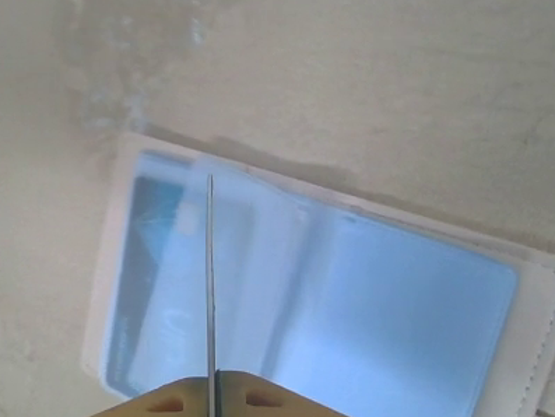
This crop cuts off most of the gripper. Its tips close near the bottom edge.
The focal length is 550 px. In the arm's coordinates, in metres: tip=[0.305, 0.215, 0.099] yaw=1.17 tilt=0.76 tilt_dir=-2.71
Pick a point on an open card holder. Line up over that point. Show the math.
Open card holder: pixel (385, 332)
Where the gripper would land: (384, 321)
Offset right in the image ≈ 0.000 m
Offset up in the image ≈ -0.003 m
Image right, in the arm's axes = (cos(yaw), sin(yaw)) = (cos(1.17), sin(1.17)) = (0.390, 0.921)
Image up, in the arm's axes = (-sin(yaw), cos(yaw)) = (-0.921, 0.390)
Move = offset right * image right + offset up * image up = 0.000 * (0.390, 0.921) + (-0.003) * (-0.921, 0.390) = (0.003, -0.001) m
Goal = tip + move = (0.305, 0.215) + (0.003, -0.001) = (0.308, 0.214) m
Distance to move = sqrt(0.003^2 + (-0.001)^2) = 0.003 m
Already lined up (within 0.02 m)? 0.003 < 0.02, so yes
